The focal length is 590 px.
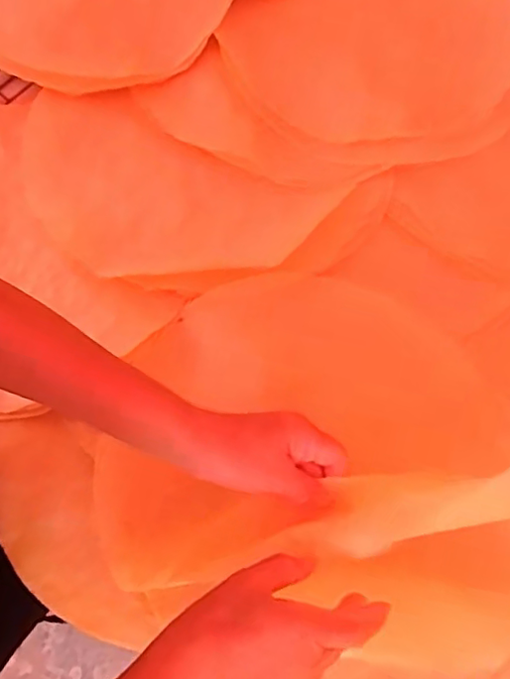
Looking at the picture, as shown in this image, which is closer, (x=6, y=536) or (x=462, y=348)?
(x=6, y=536)

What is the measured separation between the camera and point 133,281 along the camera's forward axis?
0.567 metres

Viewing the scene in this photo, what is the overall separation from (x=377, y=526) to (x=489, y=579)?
0.655ft

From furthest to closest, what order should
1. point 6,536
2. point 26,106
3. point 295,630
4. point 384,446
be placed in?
point 26,106
point 384,446
point 6,536
point 295,630

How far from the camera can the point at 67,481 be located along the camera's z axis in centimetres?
50.8

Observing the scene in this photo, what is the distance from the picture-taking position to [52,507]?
0.500 m

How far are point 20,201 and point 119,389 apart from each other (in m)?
0.316

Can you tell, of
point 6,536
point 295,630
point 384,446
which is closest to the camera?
point 295,630

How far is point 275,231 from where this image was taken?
60.4 cm

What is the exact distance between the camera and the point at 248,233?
23.52 inches

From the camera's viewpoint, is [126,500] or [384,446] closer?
[126,500]

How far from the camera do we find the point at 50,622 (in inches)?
42.99

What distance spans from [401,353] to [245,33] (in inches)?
16.21

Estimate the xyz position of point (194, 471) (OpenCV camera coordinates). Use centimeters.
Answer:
(-4.3, 8.9, 38.9)

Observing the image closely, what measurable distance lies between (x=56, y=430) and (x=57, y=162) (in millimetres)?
294

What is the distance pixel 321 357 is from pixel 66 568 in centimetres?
30.3

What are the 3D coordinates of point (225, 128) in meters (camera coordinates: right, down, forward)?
(-0.039, -0.229, 0.654)

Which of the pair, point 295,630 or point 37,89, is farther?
point 37,89

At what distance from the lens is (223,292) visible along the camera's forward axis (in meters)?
0.571

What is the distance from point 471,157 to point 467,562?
1.364 feet

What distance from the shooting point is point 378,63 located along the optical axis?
69.9 centimetres

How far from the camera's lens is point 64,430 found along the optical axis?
1.707ft

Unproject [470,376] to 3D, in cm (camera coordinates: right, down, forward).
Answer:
(19.3, 3.6, 59.5)
